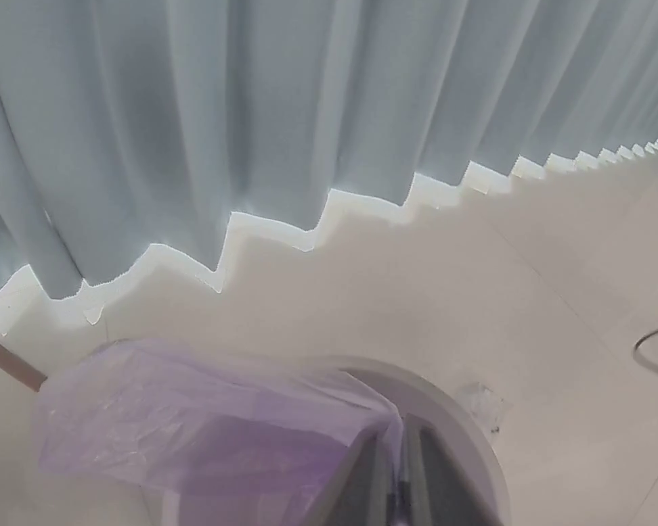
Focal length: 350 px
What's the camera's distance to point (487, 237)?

around 71.2 cm

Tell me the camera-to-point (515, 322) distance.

around 57.5 cm

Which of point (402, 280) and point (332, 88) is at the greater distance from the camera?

point (402, 280)

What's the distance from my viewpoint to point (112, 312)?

around 52.8 cm

